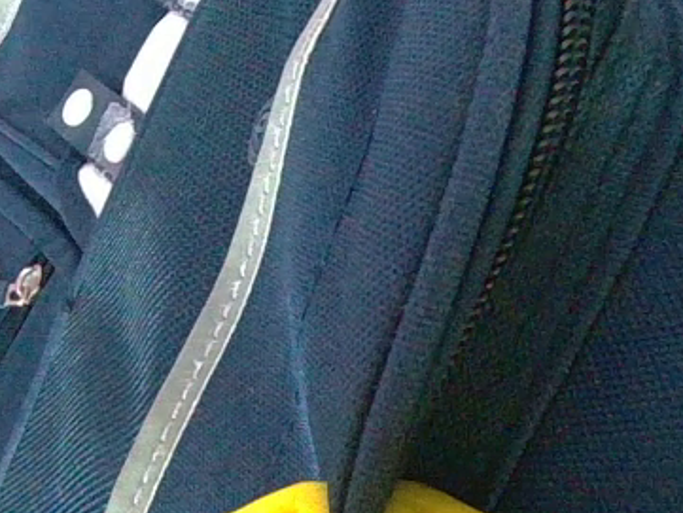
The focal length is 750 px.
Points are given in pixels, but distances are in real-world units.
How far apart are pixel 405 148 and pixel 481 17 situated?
0.017m

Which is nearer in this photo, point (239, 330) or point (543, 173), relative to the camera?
point (543, 173)

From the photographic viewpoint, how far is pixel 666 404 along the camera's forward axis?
0.087m

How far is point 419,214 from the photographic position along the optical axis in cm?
8.2

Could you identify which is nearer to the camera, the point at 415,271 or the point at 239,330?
the point at 415,271

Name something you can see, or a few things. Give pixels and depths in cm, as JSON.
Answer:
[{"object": "backpack", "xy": [534, 171], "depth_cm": 8.0}]

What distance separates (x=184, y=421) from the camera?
0.368 ft

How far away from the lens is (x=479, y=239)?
3.13 inches

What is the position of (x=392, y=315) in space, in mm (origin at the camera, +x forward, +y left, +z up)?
(81, -6, -6)

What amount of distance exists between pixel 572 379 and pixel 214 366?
0.051 meters

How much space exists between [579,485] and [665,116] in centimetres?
4.6

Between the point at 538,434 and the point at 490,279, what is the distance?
0.023 meters

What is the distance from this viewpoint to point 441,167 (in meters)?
0.081

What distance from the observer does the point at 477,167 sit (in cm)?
7.8

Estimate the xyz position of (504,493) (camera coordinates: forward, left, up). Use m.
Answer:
(0.091, -0.020, -0.029)

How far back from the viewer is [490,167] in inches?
3.05

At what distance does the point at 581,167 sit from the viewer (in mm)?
86

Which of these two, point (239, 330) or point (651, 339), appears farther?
point (239, 330)
